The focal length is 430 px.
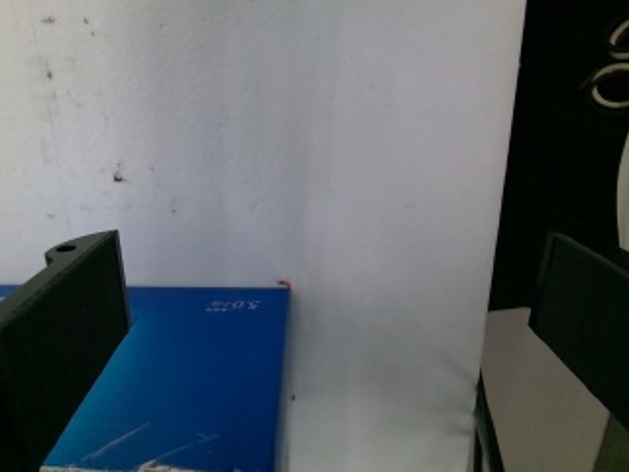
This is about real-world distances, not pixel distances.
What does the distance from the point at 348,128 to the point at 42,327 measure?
23.8 centimetres

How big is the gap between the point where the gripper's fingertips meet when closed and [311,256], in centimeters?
19.0

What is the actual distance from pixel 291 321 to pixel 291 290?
2.6 centimetres

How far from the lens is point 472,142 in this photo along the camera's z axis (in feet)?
0.931

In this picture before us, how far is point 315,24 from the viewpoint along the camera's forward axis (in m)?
0.259

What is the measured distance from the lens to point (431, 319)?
12.69 inches

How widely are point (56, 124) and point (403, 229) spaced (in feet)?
0.797

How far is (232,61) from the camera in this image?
263mm

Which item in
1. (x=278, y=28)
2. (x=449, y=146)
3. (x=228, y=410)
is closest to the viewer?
(x=228, y=410)

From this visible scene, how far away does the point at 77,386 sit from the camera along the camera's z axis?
0.076 m

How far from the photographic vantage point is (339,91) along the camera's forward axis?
0.271 metres

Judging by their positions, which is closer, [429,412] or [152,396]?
[152,396]

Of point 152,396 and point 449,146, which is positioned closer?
point 152,396

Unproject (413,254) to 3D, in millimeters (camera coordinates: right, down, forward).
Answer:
(70, 13, 306)

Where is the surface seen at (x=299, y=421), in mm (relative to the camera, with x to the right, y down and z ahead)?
(-12, 152, 348)

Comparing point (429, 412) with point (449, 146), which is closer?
point (449, 146)

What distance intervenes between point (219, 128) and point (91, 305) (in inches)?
8.35

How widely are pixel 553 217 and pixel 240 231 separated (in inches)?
11.54

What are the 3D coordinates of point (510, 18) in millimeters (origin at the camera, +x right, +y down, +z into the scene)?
(117, -131, 262)

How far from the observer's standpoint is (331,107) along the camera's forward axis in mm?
274

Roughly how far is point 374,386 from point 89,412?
0.707 ft

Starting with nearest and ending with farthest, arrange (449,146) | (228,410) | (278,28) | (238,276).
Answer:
(228,410), (278,28), (449,146), (238,276)

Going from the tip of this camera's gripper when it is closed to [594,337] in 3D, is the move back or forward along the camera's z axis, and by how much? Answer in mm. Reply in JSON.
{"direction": "back", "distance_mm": 30}

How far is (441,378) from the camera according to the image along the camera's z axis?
0.339m

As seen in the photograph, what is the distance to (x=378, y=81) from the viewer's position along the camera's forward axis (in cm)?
27.0

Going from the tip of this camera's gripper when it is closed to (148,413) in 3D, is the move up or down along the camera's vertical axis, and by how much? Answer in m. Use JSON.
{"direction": "down", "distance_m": 0.072}

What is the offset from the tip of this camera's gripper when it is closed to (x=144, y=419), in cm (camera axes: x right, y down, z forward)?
(-7.8, 7.4, 6.9)
